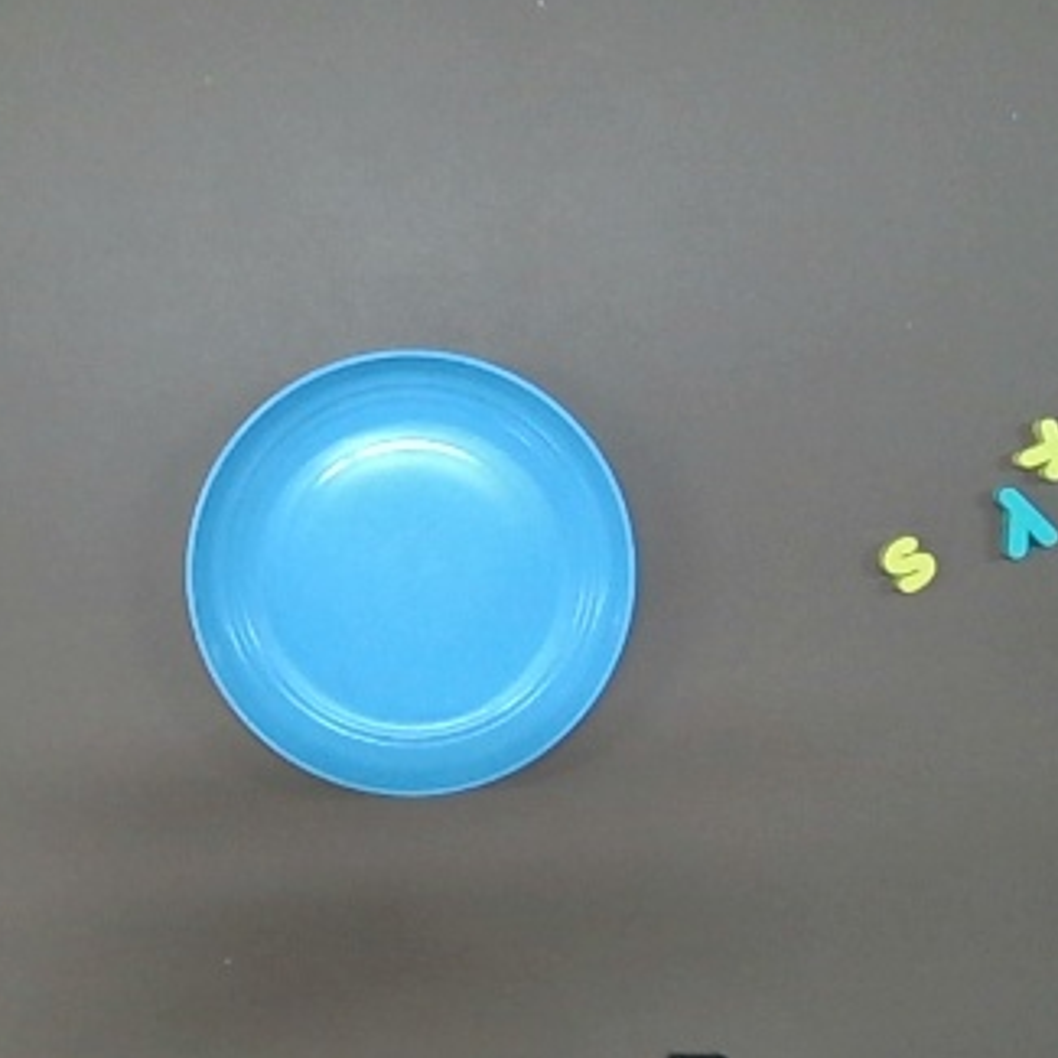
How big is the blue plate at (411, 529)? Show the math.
Physical size ~ 19.5 cm
Edge pixels: (187, 572), (633, 572)
Size in the image = 633 - 187 = 446 px
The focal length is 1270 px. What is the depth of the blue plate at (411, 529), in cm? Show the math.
Depth = focal length * physical size / size in the image = 1270 * 19.5 / 446 = 55.5 cm
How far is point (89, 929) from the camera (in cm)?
59.9
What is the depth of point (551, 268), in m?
0.560
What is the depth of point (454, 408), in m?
0.555
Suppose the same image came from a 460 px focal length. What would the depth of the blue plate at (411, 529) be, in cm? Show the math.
Depth = focal length * physical size / size in the image = 460 * 19.5 / 446 = 20.1 cm
